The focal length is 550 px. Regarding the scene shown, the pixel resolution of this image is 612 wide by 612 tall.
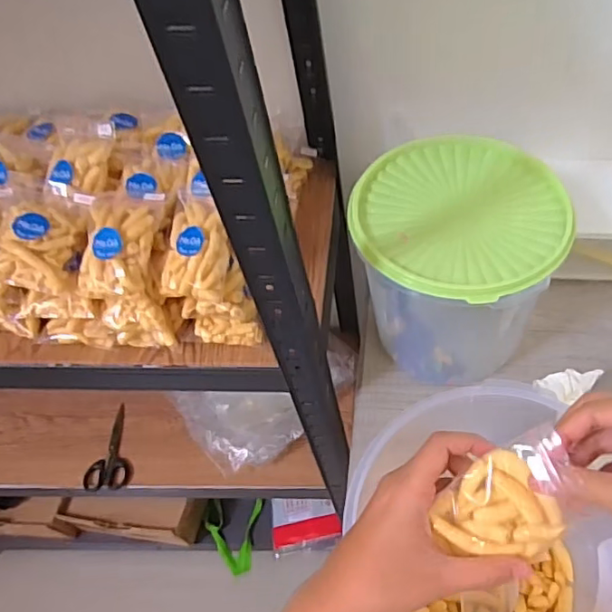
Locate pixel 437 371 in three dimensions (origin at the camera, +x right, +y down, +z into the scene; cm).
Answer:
(15.6, 7.8, 61.9)

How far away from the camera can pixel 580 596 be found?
0.41 m

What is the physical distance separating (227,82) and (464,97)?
0.42m

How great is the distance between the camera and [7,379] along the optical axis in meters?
1.03

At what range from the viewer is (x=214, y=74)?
1.057 feet

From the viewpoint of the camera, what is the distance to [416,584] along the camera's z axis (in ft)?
0.88

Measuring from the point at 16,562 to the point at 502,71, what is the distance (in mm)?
1511

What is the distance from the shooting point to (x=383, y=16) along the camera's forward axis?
24.23 inches

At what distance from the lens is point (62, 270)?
0.57 meters

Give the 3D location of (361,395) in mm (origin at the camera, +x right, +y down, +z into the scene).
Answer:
(67, 105, 624)

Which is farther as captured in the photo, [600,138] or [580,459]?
[600,138]

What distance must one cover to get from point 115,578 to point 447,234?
138.5 centimetres

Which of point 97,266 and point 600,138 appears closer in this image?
point 97,266

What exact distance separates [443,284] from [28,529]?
46.05 inches

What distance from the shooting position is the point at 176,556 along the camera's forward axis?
1.50 metres

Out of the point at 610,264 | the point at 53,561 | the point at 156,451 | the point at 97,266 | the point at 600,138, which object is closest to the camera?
the point at 97,266

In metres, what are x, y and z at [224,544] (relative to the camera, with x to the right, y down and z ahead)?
(-0.171, 0.525, 1.182)

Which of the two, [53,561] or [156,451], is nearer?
[156,451]

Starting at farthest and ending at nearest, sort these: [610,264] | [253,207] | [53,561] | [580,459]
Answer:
1. [53,561]
2. [610,264]
3. [253,207]
4. [580,459]

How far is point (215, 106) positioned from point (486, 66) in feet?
1.36

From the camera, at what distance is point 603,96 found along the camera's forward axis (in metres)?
0.59

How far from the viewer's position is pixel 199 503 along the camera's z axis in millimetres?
1215

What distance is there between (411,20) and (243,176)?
0.36m
